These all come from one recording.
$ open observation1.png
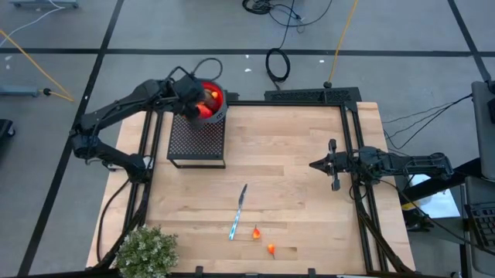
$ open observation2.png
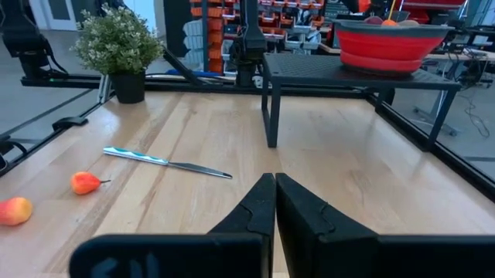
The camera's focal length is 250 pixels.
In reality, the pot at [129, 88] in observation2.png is 7 cm wide.
